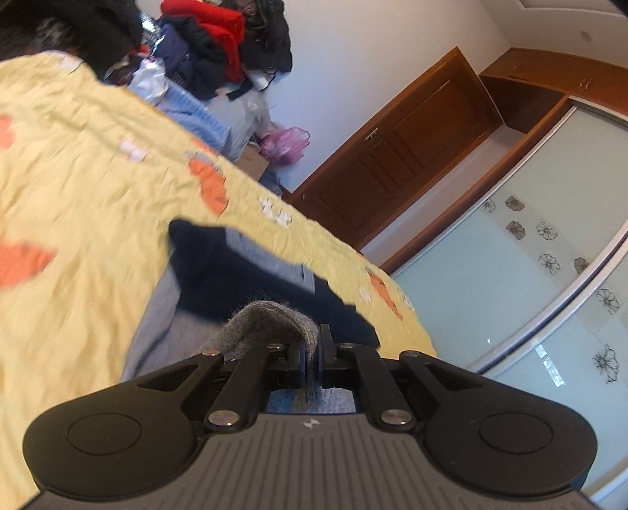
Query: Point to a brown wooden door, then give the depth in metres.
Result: (400, 157), 2.4 meters
